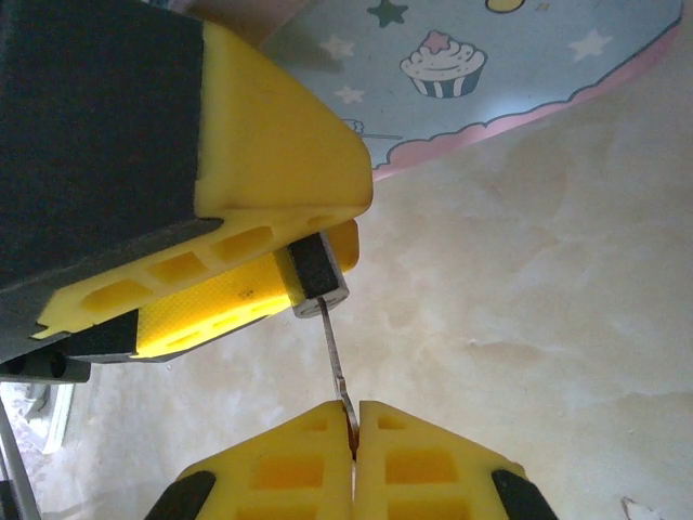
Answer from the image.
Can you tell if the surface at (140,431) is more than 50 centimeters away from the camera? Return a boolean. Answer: false
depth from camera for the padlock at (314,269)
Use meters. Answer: 0.092 meters
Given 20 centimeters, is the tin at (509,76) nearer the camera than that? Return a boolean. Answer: true
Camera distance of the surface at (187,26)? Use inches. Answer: 2.4 inches
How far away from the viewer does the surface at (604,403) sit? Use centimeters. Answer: 10.0 centimeters
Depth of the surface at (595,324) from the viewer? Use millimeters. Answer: 104 millimeters
